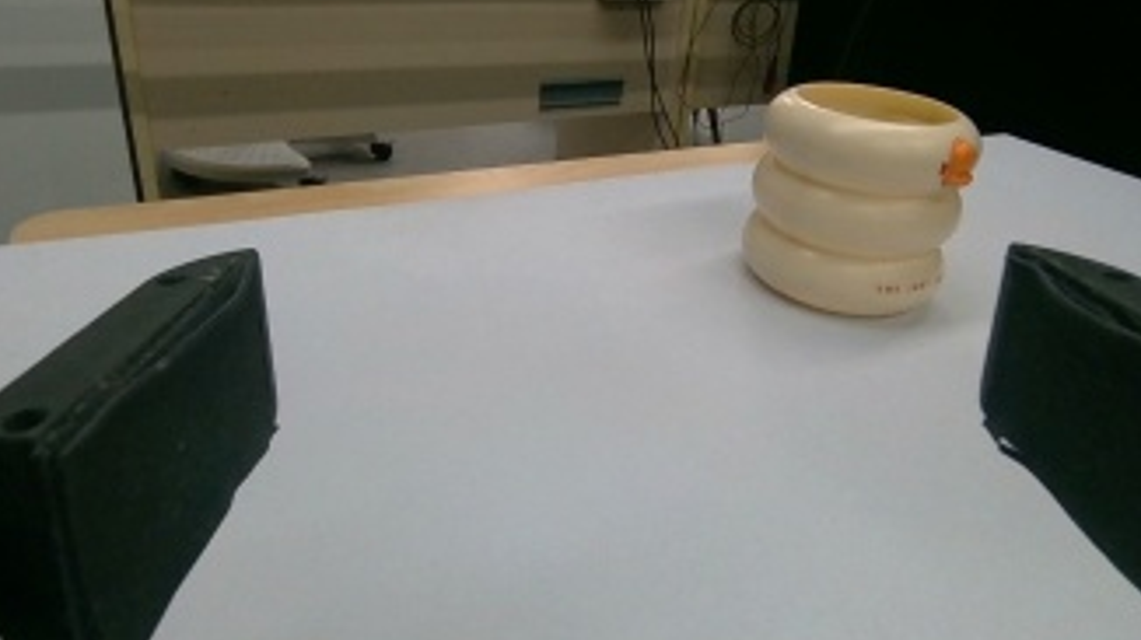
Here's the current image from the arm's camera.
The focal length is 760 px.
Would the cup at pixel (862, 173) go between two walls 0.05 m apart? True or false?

false

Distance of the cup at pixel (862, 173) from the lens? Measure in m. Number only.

0.345

